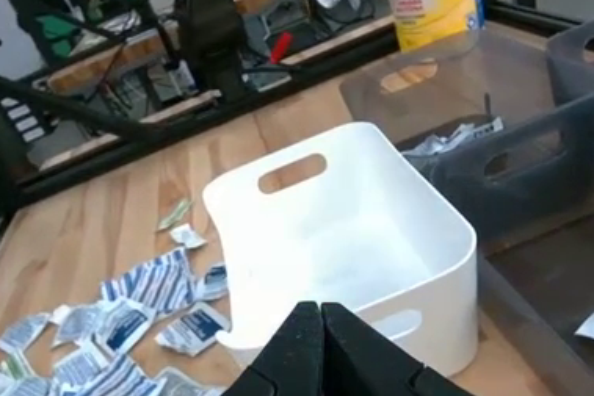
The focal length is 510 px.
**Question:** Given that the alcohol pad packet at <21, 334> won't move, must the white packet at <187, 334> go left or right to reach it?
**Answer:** left

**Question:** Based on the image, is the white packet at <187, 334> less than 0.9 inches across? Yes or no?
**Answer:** no

